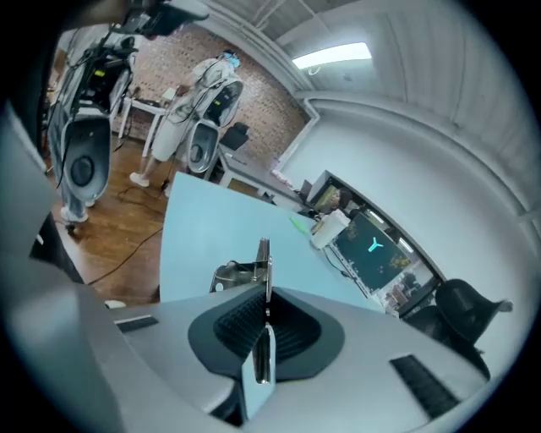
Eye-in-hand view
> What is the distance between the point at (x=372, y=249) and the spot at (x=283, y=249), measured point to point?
47 cm
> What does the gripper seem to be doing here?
It seems to be working with a shiny metal object at the pale tabletop.
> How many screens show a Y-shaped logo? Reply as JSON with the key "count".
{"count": 1}
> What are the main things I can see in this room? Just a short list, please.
Gripper, pale table, dark screen, black chair, brick wall, wooden floor
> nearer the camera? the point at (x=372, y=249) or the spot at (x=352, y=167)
the point at (x=372, y=249)
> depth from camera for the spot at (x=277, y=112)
217 cm
